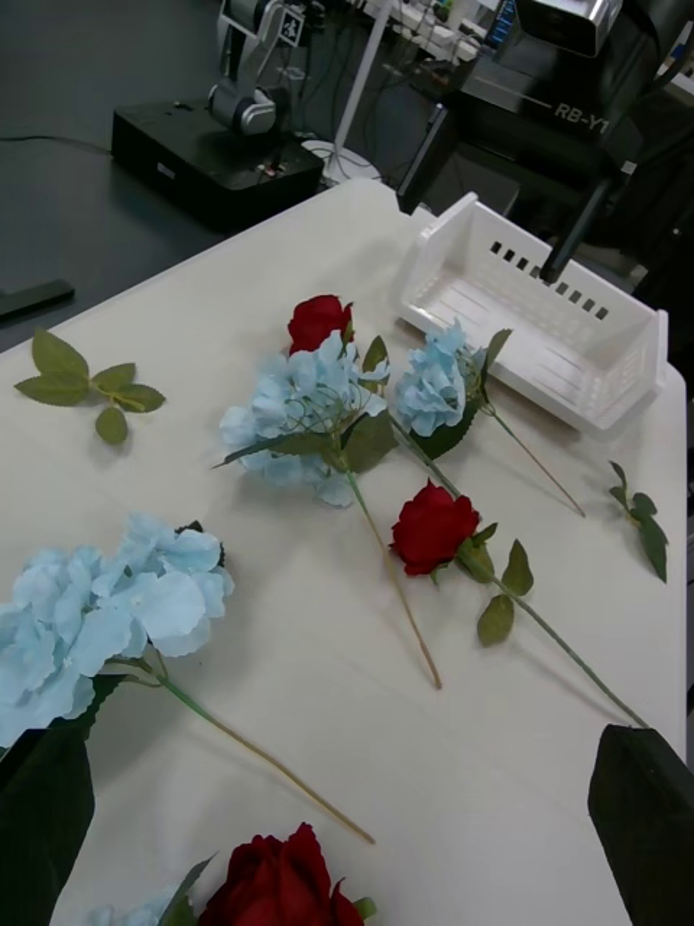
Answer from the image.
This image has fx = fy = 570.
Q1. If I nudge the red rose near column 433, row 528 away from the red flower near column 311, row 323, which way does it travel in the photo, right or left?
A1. Right

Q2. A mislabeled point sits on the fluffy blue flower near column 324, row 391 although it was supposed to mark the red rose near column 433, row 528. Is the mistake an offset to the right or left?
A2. Left

